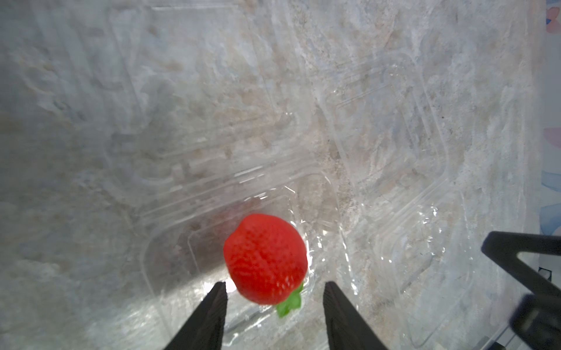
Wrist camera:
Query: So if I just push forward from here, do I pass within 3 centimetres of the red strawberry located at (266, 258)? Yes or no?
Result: Yes
